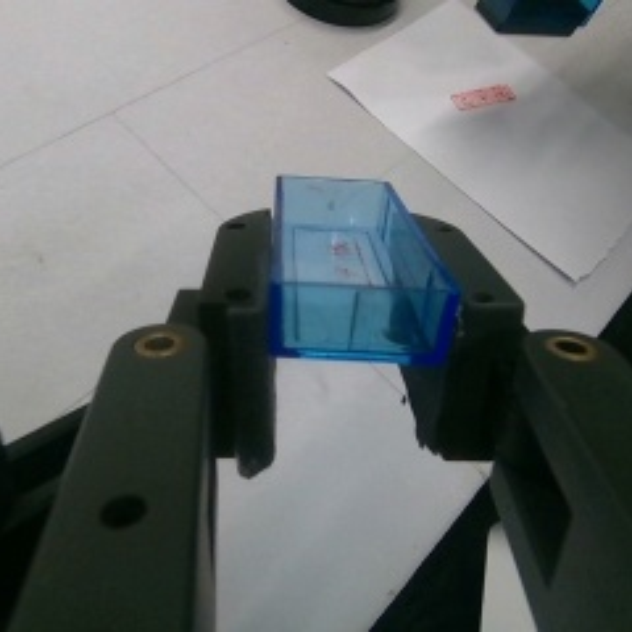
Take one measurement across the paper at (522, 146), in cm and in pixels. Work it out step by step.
Physical size: about 14.6 cm
Opposite edges: (387, 40), (626, 227)
Size in the image = sqrt((626 - 387)^2 + (227 - 40)^2) = 303 px
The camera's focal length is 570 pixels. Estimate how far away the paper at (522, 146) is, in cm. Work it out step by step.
Distance = focal length * physical size / size in the image = 570 * 14.6 / 303 = 27.5 cm
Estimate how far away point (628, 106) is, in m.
0.302
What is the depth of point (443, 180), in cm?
25.1
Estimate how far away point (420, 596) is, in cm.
16.9
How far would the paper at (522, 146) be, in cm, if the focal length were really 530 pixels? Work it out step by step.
Distance = focal length * physical size / size in the image = 530 * 14.6 / 303 = 25.5 cm
